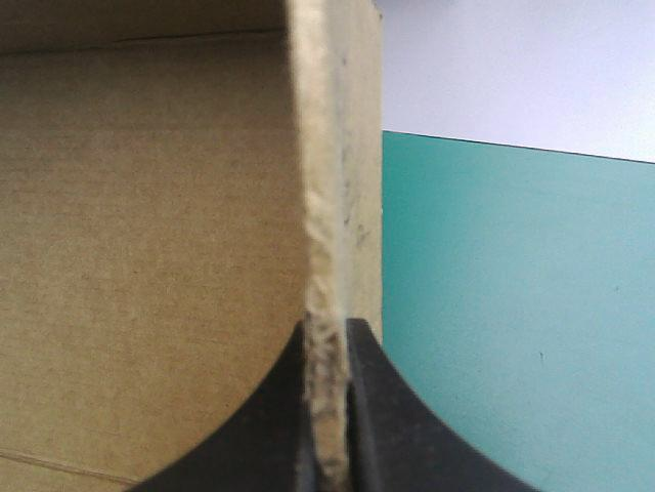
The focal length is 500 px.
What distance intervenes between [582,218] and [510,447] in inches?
8.56

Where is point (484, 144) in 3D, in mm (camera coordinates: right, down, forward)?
(173, -85, 554)

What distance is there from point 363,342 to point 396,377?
0.047 feet

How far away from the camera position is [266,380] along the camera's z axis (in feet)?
0.293

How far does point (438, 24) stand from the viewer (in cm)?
66.3

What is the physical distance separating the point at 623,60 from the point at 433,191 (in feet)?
0.816

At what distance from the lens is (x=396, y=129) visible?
1.953 ft

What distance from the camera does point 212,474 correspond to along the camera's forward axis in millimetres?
61

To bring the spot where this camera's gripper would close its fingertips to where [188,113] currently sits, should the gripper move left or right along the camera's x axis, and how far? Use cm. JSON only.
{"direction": "left", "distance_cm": 5.8}

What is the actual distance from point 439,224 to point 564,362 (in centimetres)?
16.9

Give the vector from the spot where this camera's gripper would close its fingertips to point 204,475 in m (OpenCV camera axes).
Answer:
(-0.016, -0.002, -0.061)

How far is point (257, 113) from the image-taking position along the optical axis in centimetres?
20.2

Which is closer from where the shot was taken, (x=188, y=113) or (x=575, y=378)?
(x=188, y=113)

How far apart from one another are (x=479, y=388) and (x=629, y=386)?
0.113m

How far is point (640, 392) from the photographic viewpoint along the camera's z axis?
0.396 metres

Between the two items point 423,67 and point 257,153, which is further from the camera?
point 423,67

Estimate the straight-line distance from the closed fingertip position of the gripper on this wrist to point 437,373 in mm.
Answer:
354

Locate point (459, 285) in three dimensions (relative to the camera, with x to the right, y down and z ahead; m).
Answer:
(0.126, 0.060, 0.482)

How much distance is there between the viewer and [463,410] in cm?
42.7

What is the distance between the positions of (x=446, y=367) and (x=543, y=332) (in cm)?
8.8

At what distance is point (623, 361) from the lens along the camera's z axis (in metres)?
0.411

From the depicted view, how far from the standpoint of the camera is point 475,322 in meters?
0.461

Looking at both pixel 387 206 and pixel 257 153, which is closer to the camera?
pixel 257 153

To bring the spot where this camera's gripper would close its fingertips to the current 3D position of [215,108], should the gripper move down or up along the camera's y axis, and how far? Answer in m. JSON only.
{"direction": "up", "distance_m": 0.079}

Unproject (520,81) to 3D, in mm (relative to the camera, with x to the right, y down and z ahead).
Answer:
(220, -159, 576)

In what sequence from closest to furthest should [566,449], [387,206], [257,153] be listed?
[257,153] → [566,449] → [387,206]

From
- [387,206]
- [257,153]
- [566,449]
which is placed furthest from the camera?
[387,206]
